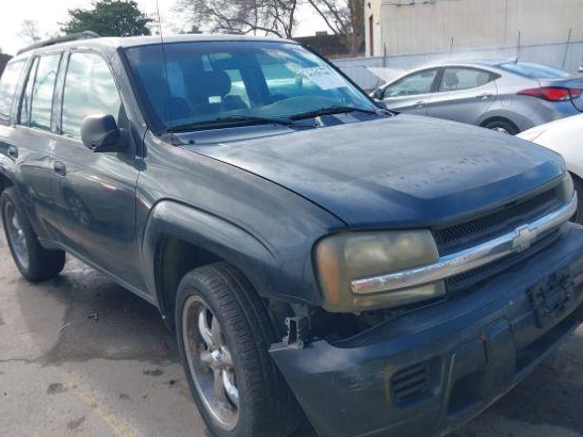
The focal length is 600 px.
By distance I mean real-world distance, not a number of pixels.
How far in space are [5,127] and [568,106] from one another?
20.8 feet

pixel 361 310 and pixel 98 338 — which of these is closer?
pixel 361 310

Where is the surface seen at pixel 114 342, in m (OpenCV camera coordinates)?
(-1.19, 0.84, 4.06)

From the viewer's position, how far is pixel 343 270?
6.91 ft

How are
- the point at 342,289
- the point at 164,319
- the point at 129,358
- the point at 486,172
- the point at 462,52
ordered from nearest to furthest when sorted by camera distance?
1. the point at 342,289
2. the point at 486,172
3. the point at 164,319
4. the point at 129,358
5. the point at 462,52

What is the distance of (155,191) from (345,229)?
3.82 feet

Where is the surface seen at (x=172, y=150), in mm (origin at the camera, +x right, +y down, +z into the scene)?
(-573, -325, 2916)

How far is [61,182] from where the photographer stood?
12.7 ft

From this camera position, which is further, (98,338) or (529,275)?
(98,338)

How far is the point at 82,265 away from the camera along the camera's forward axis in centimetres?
575

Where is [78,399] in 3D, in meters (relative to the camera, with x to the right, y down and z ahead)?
(-1.20, 1.01, 3.38)

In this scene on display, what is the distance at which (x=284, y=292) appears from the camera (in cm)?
219

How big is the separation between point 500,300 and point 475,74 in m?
6.76

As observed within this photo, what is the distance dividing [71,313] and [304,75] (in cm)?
251

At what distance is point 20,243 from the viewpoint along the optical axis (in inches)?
212

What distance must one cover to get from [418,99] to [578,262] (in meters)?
6.55

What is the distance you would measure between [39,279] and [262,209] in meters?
3.71

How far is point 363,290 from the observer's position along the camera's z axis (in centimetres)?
210

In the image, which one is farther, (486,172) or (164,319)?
(164,319)

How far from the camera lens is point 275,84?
148 inches

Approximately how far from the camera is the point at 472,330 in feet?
7.05

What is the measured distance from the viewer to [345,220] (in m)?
2.15

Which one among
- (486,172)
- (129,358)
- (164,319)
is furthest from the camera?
(129,358)
